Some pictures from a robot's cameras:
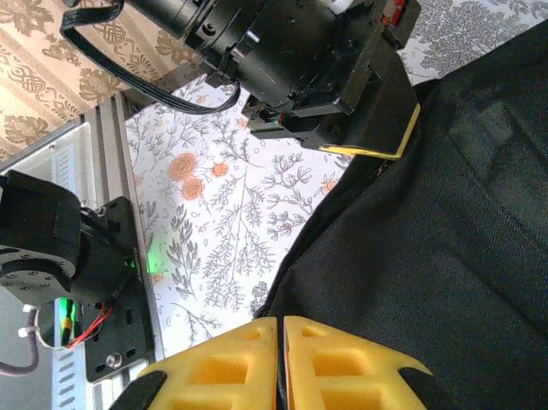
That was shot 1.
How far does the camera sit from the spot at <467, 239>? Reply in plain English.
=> 7.1 in from the camera.
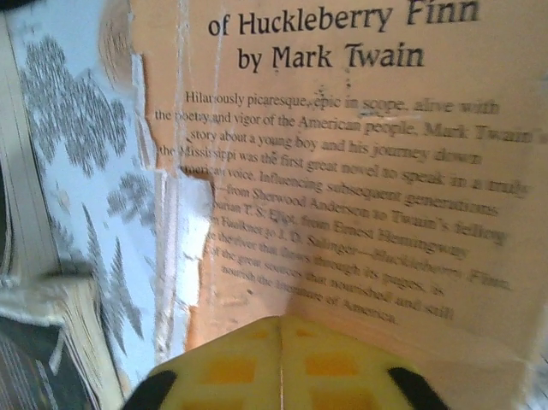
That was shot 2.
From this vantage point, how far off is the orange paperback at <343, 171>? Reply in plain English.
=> About 3.4 in.
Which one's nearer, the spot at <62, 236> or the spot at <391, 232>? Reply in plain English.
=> Looks like the spot at <391, 232>.
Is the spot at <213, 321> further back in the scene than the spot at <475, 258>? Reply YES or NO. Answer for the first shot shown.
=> YES.
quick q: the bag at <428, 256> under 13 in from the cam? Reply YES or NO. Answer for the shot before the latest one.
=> YES.
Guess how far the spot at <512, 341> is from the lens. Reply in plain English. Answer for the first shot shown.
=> The depth is 6.3 in.
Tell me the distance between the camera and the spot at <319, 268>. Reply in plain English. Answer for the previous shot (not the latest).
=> I'd say 7.7 in.
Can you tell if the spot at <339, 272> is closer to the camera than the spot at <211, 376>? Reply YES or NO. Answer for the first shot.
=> NO.
